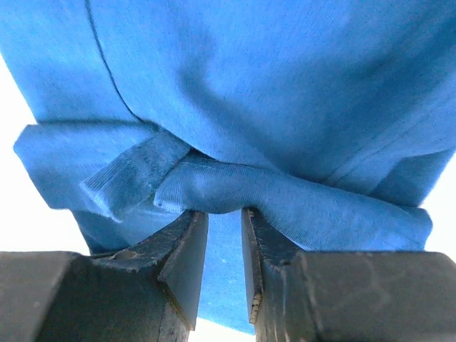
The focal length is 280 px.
How far must the end effector move forward until its tips are level with the navy cloth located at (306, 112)? [centimetres] Leave out the unit. -> 1.4
The navy cloth on the left side of the tool? Yes or no? -> No.
